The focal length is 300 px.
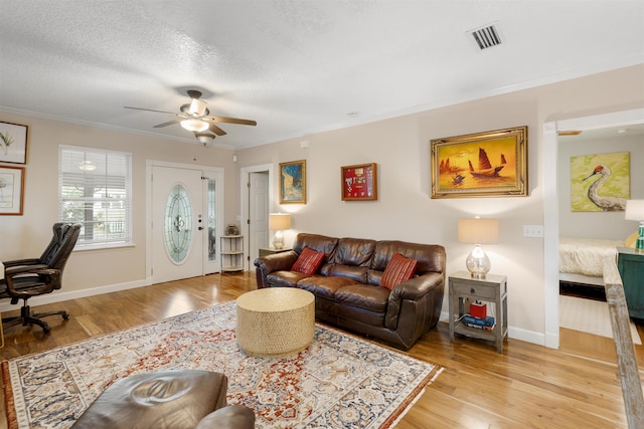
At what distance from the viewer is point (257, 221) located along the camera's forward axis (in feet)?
20.9

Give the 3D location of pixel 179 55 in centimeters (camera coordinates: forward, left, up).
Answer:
(248, 117, 131)

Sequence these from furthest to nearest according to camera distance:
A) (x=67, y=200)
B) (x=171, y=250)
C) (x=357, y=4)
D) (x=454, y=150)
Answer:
1. (x=171, y=250)
2. (x=67, y=200)
3. (x=454, y=150)
4. (x=357, y=4)

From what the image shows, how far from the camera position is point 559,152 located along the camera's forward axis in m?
5.76

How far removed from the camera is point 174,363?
8.29 ft

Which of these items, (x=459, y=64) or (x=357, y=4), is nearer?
(x=357, y=4)

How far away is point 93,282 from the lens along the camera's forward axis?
450cm

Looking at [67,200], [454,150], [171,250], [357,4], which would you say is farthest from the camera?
[171,250]

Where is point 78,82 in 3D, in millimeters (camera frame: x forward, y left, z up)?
(3031, 2447, 1327)

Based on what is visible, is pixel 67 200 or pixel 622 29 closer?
pixel 622 29

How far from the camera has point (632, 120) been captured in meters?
2.52

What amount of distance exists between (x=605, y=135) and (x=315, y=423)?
6.40 m

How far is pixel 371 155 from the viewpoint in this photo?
415 cm

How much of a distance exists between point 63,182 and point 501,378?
5.71m

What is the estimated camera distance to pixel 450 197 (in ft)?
11.3

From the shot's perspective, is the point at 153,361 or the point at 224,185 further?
the point at 224,185

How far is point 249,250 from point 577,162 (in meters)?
6.47

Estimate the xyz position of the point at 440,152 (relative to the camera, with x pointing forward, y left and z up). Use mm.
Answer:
(3496, -1373, 725)

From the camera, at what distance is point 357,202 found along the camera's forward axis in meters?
4.32

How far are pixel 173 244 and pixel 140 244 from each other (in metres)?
0.54

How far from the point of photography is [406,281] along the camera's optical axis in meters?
2.86

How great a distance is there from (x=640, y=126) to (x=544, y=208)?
3.37m

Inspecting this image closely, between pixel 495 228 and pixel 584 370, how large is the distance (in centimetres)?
129
